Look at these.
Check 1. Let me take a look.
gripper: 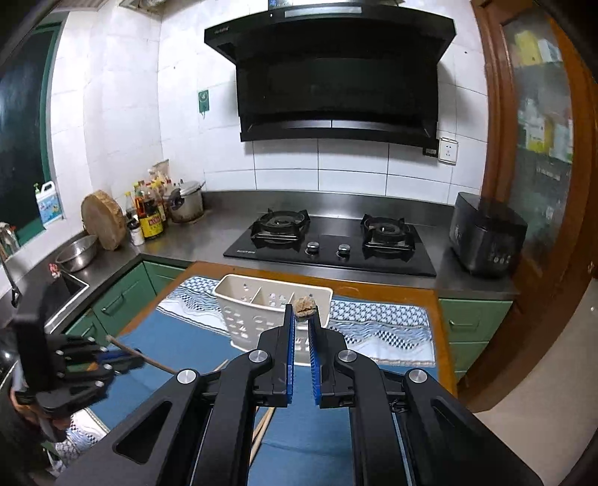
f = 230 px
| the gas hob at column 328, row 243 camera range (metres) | 0.863 |
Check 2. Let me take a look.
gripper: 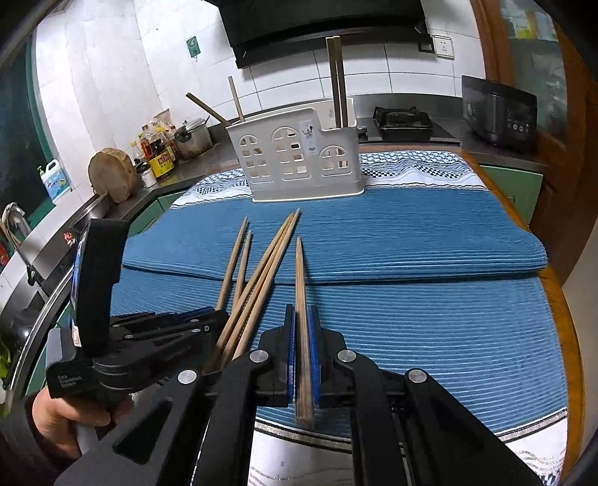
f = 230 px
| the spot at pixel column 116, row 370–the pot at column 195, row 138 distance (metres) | 1.197 |
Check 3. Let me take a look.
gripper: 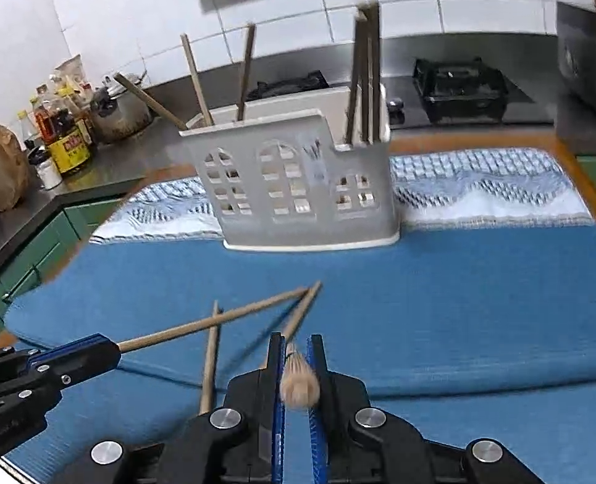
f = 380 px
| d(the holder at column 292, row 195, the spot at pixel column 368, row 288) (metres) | 0.110 |
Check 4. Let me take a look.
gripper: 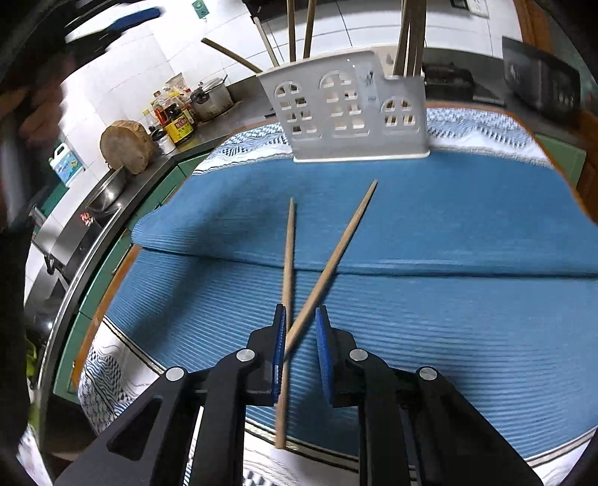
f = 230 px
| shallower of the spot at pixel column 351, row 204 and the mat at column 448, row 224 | mat at column 448, row 224 |
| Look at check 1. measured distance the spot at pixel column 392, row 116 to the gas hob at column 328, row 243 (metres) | 0.611 |
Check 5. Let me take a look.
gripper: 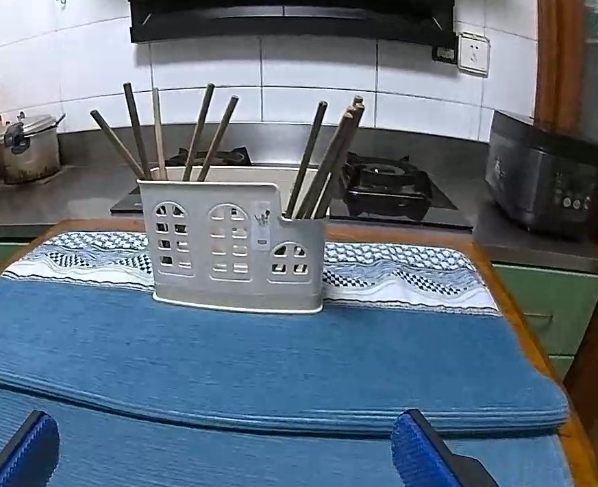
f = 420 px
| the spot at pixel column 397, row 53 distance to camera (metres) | 1.106 |
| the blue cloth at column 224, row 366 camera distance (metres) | 0.362 |
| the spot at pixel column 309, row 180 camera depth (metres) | 0.445 |
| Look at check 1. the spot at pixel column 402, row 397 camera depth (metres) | 0.061 |
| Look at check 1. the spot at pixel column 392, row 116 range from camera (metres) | 0.785 |
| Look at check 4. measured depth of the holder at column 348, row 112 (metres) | 0.224 |
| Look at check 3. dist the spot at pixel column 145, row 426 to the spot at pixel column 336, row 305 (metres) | 0.189 |
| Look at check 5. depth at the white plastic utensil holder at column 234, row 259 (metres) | 0.427 |
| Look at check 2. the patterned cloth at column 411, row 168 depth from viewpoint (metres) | 0.357 |
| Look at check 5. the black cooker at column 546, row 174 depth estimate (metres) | 0.765 |
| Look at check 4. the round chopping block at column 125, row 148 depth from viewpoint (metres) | 0.738 |
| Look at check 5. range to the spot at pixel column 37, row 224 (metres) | 0.768 |
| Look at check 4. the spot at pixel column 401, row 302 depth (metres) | 0.159 |
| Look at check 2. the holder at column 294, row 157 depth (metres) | 0.312 |
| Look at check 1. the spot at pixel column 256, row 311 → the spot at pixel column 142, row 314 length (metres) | 0.412 |
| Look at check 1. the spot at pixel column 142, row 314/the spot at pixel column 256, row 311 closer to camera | spot at pixel column 256, row 311 |
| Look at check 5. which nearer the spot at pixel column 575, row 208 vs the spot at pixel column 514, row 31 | spot at pixel column 575, row 208 |
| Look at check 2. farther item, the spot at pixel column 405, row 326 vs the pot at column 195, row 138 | pot at column 195, row 138 |
